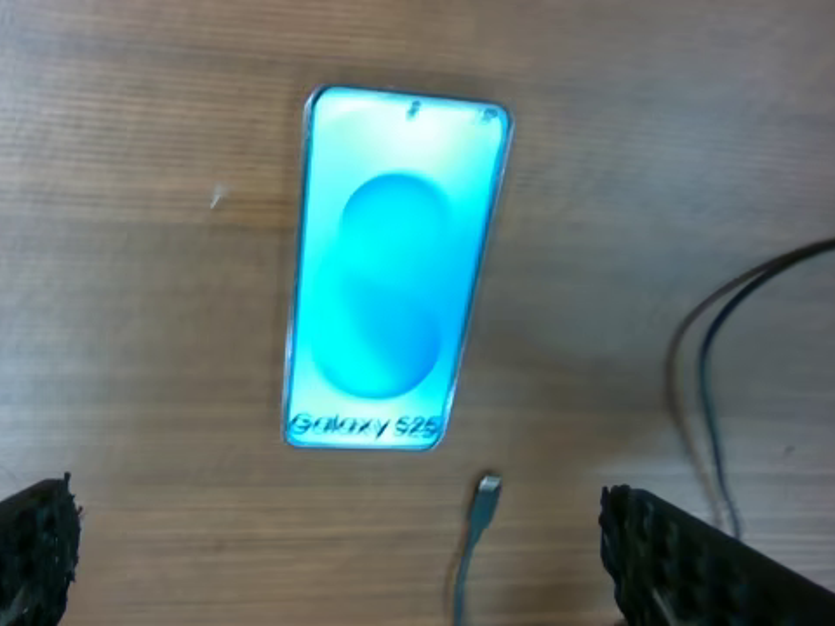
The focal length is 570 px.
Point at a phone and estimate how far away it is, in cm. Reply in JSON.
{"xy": [406, 150], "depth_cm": 19.5}
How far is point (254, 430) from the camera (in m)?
0.248
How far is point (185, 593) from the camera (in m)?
0.286
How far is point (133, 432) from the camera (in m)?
0.240
